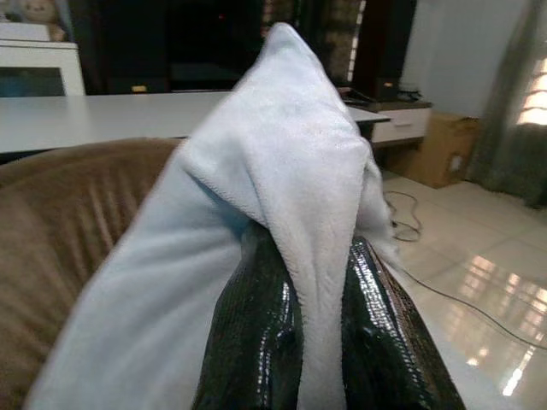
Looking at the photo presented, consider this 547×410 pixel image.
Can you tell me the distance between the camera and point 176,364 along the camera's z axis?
96mm

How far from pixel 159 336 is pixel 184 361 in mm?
13

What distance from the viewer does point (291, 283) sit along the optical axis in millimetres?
65

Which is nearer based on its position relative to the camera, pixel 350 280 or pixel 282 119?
pixel 350 280

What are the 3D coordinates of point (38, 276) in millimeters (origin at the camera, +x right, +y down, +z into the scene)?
(-375, 117, 554)

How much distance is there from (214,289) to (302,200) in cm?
4.5

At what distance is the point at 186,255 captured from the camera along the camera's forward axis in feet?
0.362

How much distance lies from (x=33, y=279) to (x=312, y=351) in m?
0.623

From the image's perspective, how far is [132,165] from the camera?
0.681 metres

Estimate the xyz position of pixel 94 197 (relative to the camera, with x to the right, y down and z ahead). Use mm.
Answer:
(-326, -10, 630)

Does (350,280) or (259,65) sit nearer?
(350,280)

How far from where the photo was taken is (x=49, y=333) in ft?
1.817

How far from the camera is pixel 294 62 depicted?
151 mm

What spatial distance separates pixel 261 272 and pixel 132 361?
6.5cm

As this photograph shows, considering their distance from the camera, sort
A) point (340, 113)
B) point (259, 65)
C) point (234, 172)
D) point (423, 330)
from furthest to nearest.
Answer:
point (259, 65)
point (340, 113)
point (234, 172)
point (423, 330)

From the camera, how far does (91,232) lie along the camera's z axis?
0.617m

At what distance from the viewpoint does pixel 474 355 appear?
112.6 cm

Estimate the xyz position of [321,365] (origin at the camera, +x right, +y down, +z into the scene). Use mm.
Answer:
(9, 30, 64)

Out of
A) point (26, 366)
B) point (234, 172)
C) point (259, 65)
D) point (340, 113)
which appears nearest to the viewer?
point (234, 172)

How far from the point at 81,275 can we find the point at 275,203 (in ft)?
2.087

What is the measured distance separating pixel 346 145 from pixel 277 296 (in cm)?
5.2

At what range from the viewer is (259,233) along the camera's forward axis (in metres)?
0.075

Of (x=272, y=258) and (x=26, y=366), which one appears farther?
(x=26, y=366)
